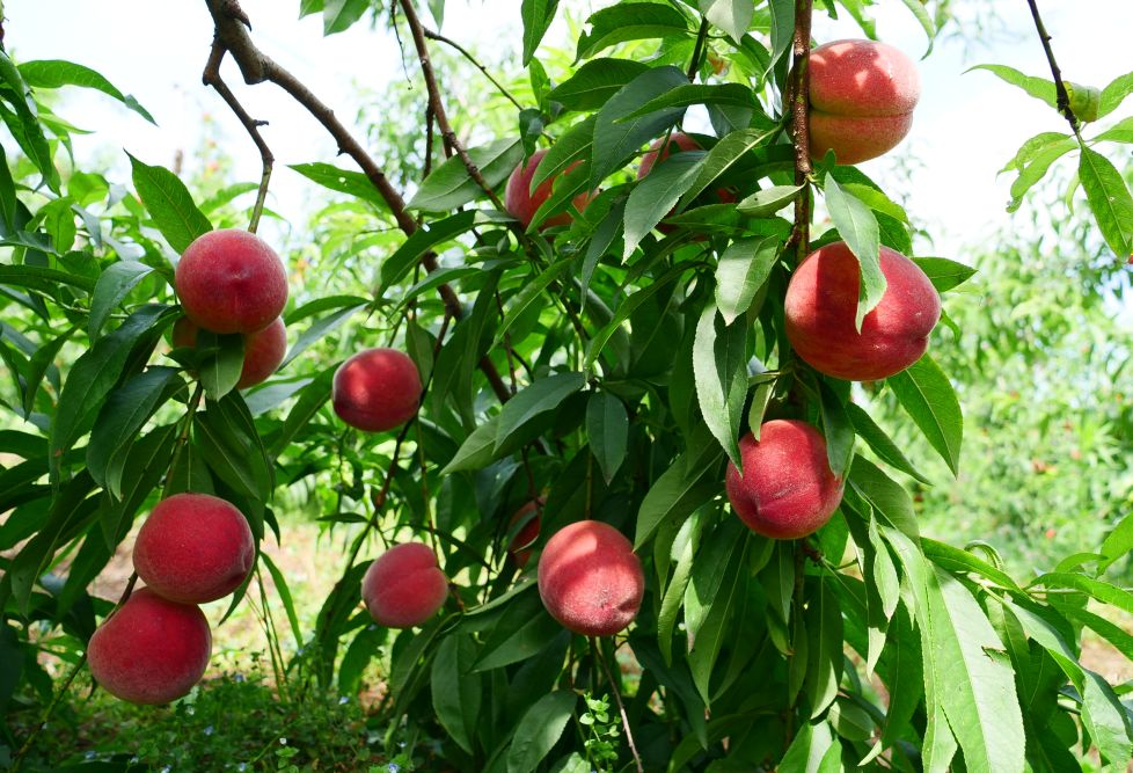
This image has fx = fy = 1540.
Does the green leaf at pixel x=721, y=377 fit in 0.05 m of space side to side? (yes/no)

Yes.

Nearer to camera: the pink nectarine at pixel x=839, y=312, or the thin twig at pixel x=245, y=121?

That's the pink nectarine.

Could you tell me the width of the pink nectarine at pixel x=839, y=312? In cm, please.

Just about 7.2 cm.

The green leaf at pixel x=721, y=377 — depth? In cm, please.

The green leaf at pixel x=721, y=377 sits about 75.7 cm away.

